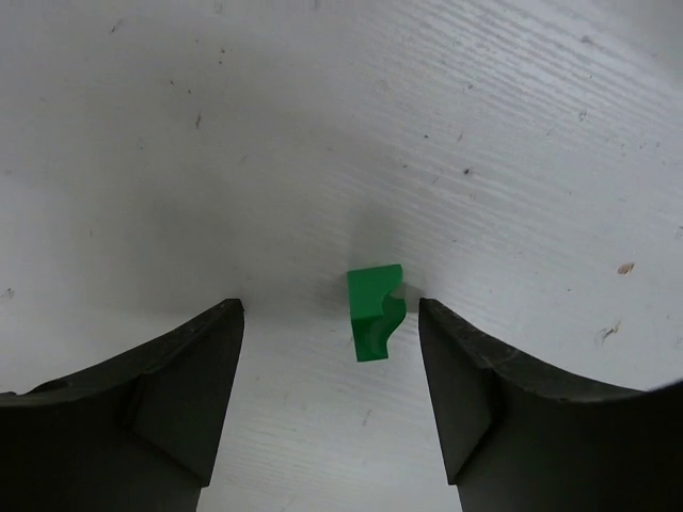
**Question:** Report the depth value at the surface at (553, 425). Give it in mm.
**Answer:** 54mm.

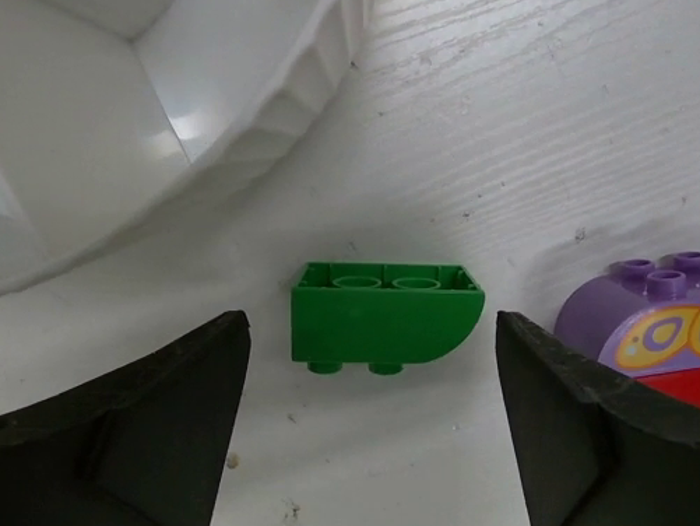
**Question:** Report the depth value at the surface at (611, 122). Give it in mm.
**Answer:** 151mm.

